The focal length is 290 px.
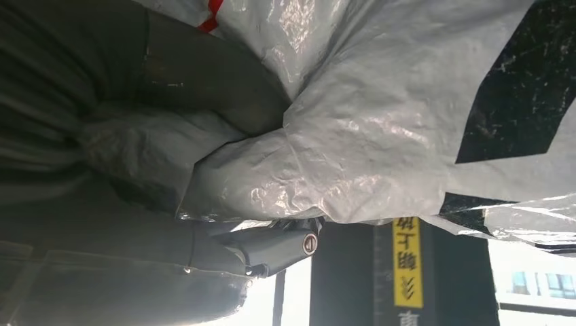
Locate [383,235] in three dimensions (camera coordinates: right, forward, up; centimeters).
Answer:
(8.7, 26.2, -6.1)

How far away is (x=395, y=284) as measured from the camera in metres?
0.253

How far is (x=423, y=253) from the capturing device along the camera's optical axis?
260mm

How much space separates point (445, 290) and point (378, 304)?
62 millimetres

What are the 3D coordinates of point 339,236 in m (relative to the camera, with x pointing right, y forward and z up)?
(0.047, 0.261, -0.062)

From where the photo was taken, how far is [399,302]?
250 mm

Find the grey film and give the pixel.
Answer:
(380, 128)

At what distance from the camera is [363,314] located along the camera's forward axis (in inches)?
9.69

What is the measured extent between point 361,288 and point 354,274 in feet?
0.044

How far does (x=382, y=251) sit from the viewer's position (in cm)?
25.9

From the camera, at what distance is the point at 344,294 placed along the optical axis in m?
0.250

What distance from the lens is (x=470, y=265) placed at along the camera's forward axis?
0.260m

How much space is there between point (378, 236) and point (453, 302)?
0.085 meters

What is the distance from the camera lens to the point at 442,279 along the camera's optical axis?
0.839 ft
